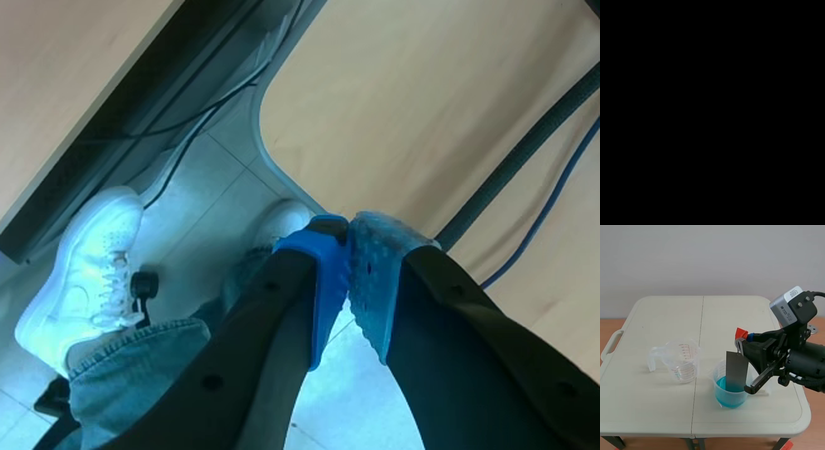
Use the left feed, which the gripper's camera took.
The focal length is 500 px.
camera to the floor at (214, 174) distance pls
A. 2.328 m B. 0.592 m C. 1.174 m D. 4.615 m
C

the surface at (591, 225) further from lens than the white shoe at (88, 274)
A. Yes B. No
B

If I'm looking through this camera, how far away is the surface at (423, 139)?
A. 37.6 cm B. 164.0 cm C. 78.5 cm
A

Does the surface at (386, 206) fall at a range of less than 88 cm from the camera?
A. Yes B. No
A

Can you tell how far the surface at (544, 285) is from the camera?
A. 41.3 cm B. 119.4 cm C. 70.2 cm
A

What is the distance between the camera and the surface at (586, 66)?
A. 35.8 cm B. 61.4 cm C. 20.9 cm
A

